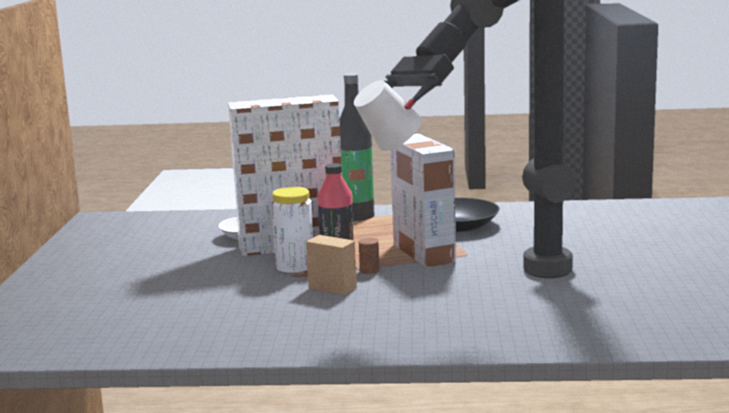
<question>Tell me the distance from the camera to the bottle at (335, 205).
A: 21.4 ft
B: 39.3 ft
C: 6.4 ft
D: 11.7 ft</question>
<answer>C: 6.4 ft</answer>
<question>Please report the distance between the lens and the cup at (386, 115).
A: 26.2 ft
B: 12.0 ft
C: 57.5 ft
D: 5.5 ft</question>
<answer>D: 5.5 ft</answer>
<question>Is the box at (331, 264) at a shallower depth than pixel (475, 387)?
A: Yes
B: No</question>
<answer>A: Yes</answer>
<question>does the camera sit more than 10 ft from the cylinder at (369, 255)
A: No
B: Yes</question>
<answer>A: No</answer>
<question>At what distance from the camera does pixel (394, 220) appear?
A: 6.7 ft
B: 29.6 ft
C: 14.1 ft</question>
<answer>A: 6.7 ft</answer>
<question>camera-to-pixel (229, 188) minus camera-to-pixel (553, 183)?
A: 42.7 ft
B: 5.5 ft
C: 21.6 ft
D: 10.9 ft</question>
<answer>B: 5.5 ft</answer>
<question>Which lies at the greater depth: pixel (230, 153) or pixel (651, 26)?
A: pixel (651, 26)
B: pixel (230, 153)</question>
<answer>B: pixel (230, 153)</answer>
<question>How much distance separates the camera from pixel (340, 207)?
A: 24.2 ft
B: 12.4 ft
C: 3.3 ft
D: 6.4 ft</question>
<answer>D: 6.4 ft</answer>
